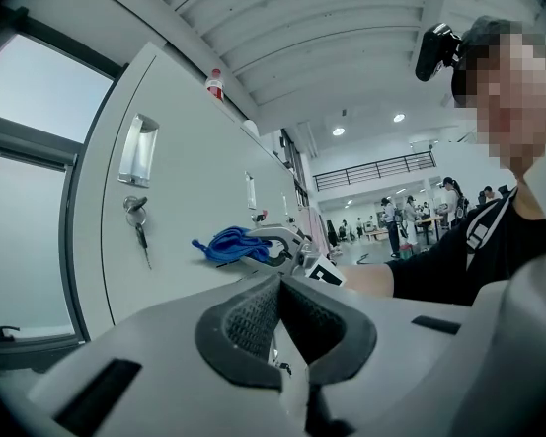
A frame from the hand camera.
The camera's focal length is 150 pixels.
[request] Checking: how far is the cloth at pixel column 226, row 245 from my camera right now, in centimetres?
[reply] Roughly 25.2 centimetres
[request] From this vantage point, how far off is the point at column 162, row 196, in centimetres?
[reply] Roughly 18.1 centimetres
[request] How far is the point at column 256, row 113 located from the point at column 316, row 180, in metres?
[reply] Roughly 5.271 metres
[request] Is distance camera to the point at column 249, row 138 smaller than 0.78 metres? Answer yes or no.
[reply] Yes
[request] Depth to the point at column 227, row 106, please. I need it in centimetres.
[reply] Roughly 112.1 centimetres
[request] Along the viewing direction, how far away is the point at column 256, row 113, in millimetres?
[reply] Roughly 1416 millimetres
